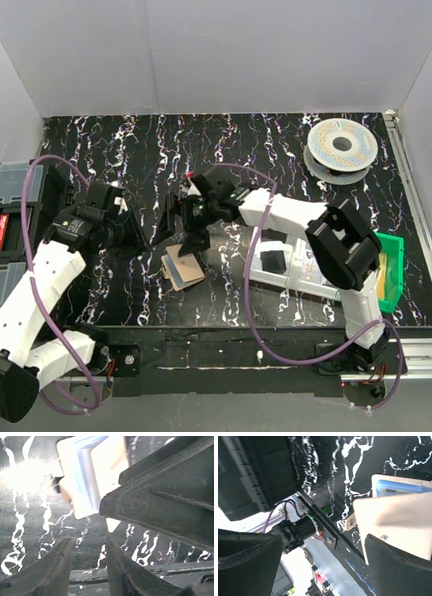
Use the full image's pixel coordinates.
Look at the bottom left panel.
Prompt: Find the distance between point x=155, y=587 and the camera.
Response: 7.3 cm.

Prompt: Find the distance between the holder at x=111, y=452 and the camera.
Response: 27.7 cm.

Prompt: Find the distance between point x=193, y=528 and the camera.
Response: 13.7 cm.

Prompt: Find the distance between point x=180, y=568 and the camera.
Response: 46.4 cm.

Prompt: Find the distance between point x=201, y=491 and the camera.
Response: 13.1 cm.

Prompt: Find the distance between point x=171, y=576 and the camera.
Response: 46.4 cm.

